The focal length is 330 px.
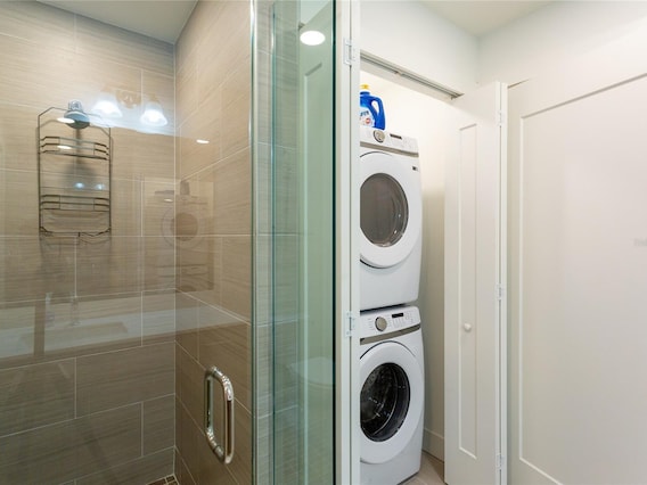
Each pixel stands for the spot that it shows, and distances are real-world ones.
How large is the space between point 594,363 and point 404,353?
0.70 m

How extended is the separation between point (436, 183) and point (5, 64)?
204 cm

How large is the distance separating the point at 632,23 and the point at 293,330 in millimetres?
1668

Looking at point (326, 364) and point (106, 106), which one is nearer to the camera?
point (326, 364)

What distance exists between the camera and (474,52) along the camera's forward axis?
1.77m

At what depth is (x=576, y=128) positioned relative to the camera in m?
1.33

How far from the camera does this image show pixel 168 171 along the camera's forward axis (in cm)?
158

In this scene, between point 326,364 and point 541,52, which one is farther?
point 541,52

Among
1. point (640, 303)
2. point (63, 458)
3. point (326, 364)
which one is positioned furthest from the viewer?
point (63, 458)

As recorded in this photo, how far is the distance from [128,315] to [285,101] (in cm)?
127

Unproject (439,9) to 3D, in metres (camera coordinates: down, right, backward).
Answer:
(-1.08, 0.53, -1.56)

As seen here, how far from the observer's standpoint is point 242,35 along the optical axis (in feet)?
3.34

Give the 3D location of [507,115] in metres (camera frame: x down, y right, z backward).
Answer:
(-0.57, 0.82, -1.52)

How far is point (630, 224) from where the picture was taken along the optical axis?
1.18m

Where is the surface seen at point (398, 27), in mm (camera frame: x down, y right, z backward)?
(-924, 318, -1444)

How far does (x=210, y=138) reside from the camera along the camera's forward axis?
4.10 ft

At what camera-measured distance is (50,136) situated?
1.31 meters

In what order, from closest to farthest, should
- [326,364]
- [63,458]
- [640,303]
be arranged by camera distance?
[326,364] < [640,303] < [63,458]

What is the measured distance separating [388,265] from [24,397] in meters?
1.61

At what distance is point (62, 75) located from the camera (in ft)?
4.38

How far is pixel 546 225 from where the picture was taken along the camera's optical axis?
1.43 meters

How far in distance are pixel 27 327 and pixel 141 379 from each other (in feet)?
1.70

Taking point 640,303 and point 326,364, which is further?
point 640,303
